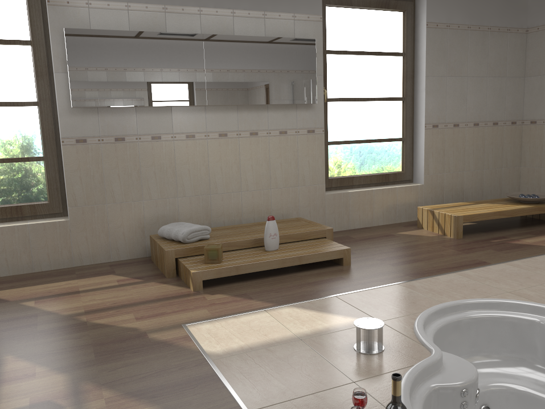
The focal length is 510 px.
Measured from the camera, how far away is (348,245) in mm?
4608

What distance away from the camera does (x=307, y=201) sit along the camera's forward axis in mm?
5058

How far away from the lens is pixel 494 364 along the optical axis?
3.02 m

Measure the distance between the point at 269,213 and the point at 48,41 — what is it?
7.87 feet

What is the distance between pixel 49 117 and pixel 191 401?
9.75 feet

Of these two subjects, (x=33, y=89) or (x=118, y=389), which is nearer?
(x=118, y=389)

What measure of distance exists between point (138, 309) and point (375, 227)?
116 inches

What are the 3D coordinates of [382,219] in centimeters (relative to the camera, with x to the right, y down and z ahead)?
(120, 16, 547)

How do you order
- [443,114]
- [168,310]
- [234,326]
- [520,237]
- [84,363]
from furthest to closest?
[443,114] → [520,237] → [168,310] → [234,326] → [84,363]

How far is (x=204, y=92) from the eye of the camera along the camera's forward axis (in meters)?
4.41

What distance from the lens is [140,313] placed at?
10.2ft

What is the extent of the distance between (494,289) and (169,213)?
2.70 meters

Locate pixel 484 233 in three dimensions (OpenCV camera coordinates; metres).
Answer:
(2.07, 0.28, 4.91)

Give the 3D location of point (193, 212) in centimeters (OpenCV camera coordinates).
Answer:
(-71, 8, 459)

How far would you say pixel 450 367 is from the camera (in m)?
2.38

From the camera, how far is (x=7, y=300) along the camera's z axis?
3.44 metres

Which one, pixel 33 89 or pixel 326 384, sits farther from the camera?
pixel 33 89

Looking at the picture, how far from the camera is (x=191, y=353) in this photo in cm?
253

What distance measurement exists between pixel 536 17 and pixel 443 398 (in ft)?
17.2

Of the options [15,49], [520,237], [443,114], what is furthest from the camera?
[443,114]

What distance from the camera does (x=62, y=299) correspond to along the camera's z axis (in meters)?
3.42

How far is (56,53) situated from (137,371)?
2.75 m
